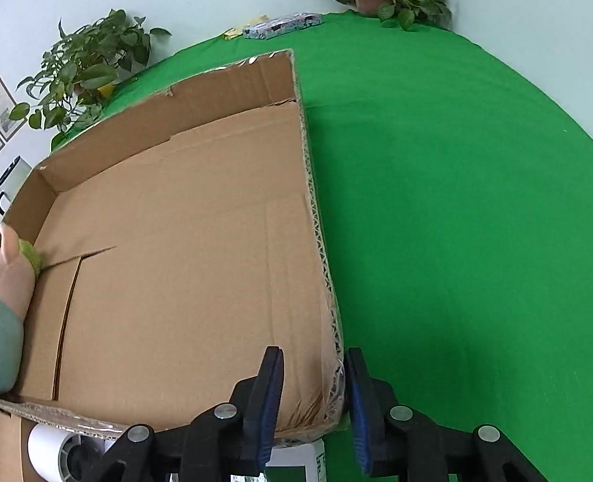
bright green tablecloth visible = yes
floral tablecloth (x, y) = no floral tablecloth visible
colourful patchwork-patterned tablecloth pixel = colourful patchwork-patterned tablecloth not found
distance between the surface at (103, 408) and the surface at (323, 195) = 27 cm
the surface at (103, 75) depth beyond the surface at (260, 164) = 35 cm
